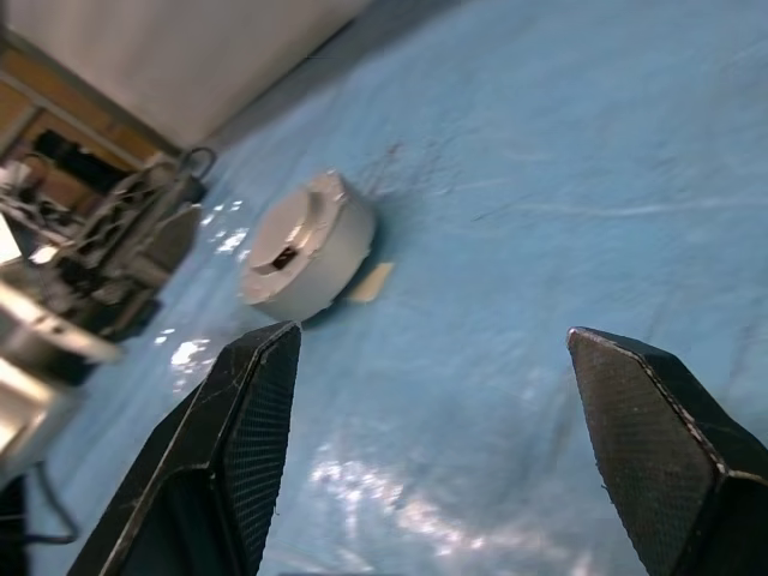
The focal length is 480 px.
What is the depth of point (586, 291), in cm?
16.3
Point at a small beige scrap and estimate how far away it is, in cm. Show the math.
Position in the image: (371, 282)
Opposite edges: (356, 301), (393, 264)
Apparent size = √((393 - 356)² + (301 - 264)²) = 52 px
Physical size ≈ 2.9 cm
Depth = focal length · physical size / apparent size = 480 · 2.9 / 52 = 26.8 cm
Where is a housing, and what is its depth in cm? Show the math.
Position in the image: (305, 247)
Opposite edges: (262, 311), (352, 186)
Apparent size = √((352 - 262)² + (311 - 186)²) = 154 px
Physical size ≈ 8.9 cm
Depth = focal length · physical size / apparent size = 480 · 8.9 / 154 = 27.7 cm
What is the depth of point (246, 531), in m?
0.07
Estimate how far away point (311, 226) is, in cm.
26.4
